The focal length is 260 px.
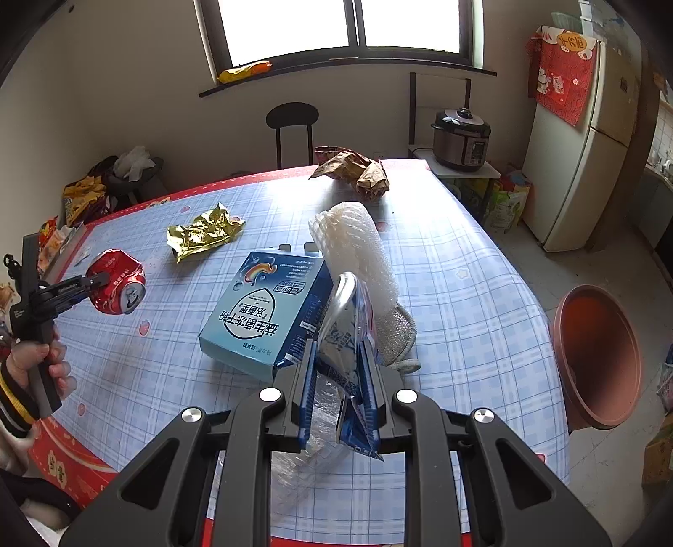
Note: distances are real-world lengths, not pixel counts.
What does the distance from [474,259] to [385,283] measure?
0.159 metres

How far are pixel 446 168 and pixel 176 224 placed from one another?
3.736 ft

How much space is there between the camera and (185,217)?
0.502 meters

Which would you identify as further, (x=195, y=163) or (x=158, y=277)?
(x=195, y=163)

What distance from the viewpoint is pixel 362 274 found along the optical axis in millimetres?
231

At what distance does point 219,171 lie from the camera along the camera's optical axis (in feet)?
4.166

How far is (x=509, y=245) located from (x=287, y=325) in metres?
1.554

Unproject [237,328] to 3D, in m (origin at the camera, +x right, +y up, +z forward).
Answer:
(-0.101, -0.051, 0.255)

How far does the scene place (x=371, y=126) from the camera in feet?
3.970

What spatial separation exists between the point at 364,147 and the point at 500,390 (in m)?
1.394

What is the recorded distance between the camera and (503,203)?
1224 mm

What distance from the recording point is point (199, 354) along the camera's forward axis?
29.1cm

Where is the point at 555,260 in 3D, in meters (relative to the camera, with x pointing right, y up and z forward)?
(1.393, 0.122, 1.191)

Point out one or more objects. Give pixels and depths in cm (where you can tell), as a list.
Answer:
- flattened blue-and-white can (343, 327): 10.6 cm
- reddish-brown tub (597, 358)
- light blue carton (260, 311): 26.3 cm
- white foam netting (358, 248): 23.0 cm
- gold foil wrapper (202, 234): 43.1 cm
- brown crumpled bag (358, 169): 42.6 cm

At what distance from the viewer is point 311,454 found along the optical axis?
192mm

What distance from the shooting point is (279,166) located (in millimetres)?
1133

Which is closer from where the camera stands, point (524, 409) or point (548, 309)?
point (524, 409)
